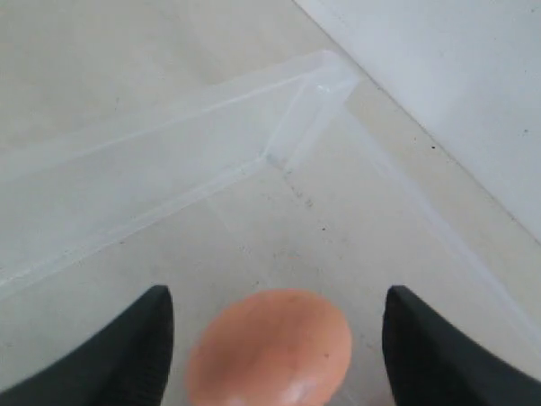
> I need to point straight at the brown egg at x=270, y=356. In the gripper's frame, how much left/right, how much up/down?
The gripper should go 4 millimetres to the left and 23 millimetres down.
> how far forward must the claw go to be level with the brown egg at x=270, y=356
Close to 12 millimetres.
